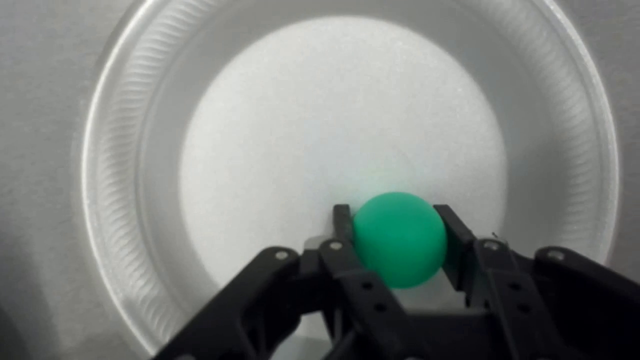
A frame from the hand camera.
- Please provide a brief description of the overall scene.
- The photograph looks down on a round, pale plate with a ridged rim, resting on a grey surface. In the foreground, a black gripper has a smooth green ball between its jaws, above the plate.
- please estimate depth for point column 370, row 290
- 9.6 cm from the camera.
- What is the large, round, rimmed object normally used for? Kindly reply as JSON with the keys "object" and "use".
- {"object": "plate", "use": "holding or serving food"}
- please estimate depth for the flat white plate at column 280, row 114
- 17.3 cm or so.
- The smooth green ball at column 400, row 239 closer than 30 cm to the lens? Write 1 for yes and 0 for no.
- 1
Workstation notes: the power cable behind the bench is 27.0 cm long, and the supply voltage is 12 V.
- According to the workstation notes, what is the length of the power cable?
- The power cable is 27.0 cm long.
- is point column 348, row 145 closer than 9 cm to the camera
Write 1 for yes and 0 for no.
- 0
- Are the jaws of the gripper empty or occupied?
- The jaws of the gripper are occupied.
